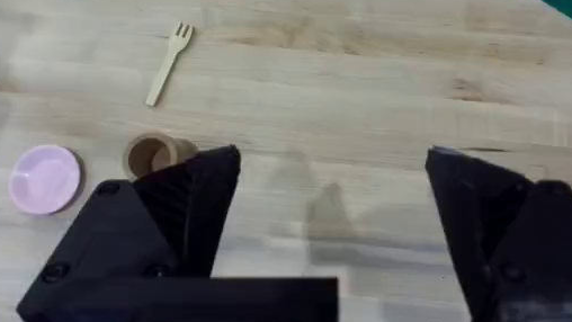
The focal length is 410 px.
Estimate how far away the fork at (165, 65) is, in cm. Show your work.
Real size: about 10.9 cm
Edges: (145, 102), (187, 25)
Size in pixels = sqrt((187 - 145)^2 + (102 - 25)^2) = 88 px
Depth = focal length * real size / size in pixels = 410 * 10.9 / 88 = 50.8 cm
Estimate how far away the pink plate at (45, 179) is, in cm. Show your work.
Real size: about 8.0 cm
Edges: (10, 180), (79, 180)
Size in pixels = 79 - 10 = 69 px
Depth = focal length * real size / size in pixels = 410 * 8.0 / 69 = 47.5 cm
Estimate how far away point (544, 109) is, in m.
0.490
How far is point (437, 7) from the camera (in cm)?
52.0
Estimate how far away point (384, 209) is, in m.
0.467
